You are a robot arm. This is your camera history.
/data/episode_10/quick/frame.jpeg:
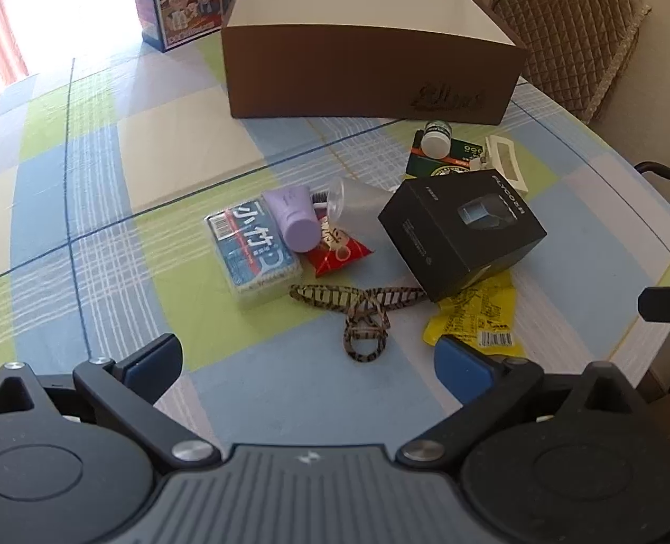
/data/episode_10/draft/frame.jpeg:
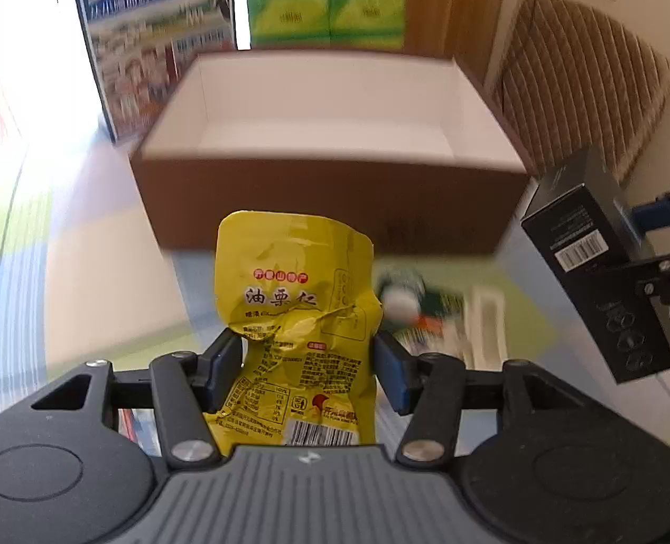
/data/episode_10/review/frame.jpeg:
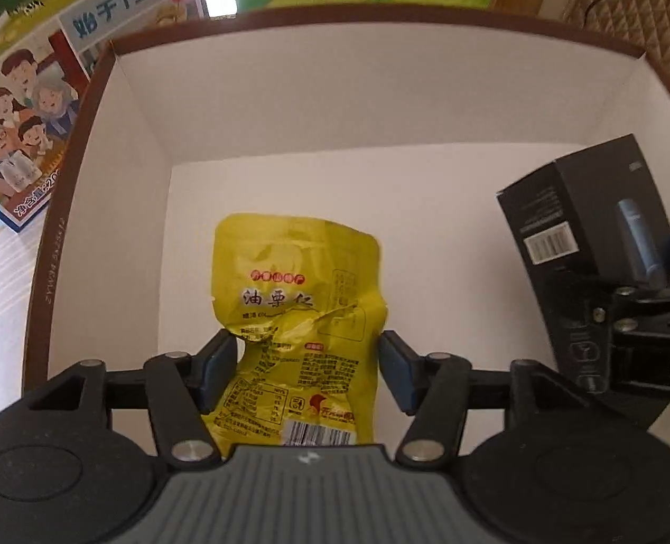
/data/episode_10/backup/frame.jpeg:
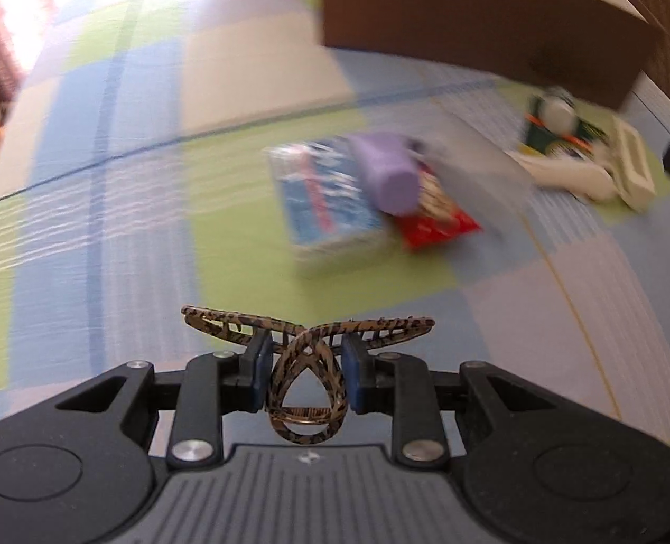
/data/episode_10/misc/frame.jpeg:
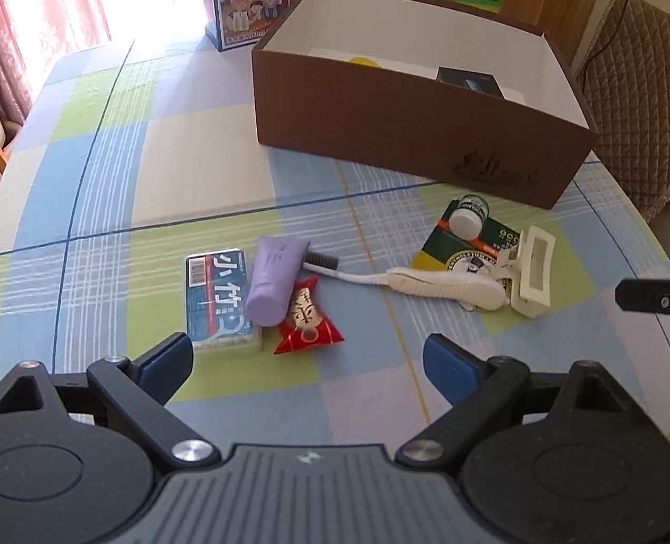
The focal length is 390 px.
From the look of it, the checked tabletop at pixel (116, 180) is 0.376 m from the camera.
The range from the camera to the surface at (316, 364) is 0.295 m.
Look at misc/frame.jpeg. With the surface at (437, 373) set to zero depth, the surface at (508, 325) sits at 0.194 m.
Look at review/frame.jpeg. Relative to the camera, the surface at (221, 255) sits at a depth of 0.142 m.
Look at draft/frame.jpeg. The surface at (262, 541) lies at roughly 0.043 m from the camera.
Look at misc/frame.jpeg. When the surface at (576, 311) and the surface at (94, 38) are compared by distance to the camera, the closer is the surface at (576, 311).
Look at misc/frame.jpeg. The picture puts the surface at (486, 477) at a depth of 0.054 m.
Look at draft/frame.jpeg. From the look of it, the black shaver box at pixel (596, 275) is 0.171 m from the camera.
